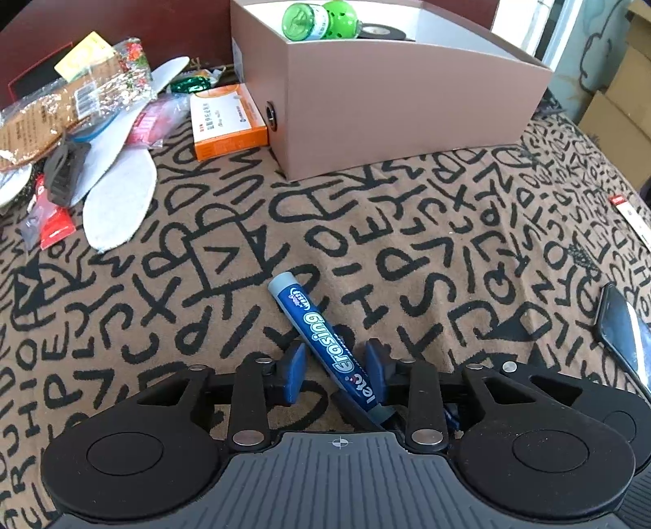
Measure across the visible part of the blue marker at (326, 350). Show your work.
Real span ≈ 1.5 cm
Opposite edges: (317, 358), (341, 340)
Span in the image = √((341 - 317)² + (358 - 340)²) = 30 px
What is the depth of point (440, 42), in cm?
33.8
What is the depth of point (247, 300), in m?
0.17
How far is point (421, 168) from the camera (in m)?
0.26
